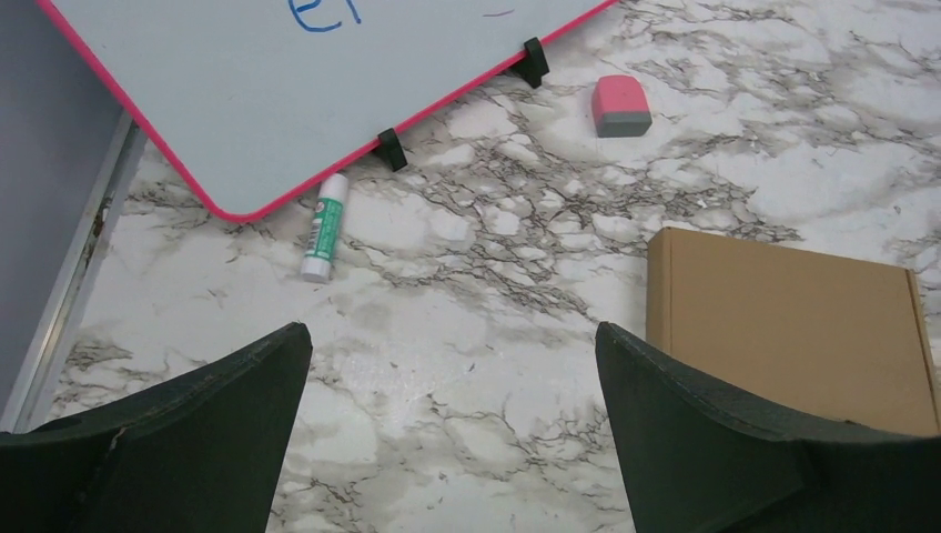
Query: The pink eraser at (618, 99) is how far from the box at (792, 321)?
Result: Roughly 22.2 cm.
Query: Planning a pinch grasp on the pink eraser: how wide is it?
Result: Just about 4.6 cm.
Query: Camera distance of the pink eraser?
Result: I'd estimate 40.8 cm.
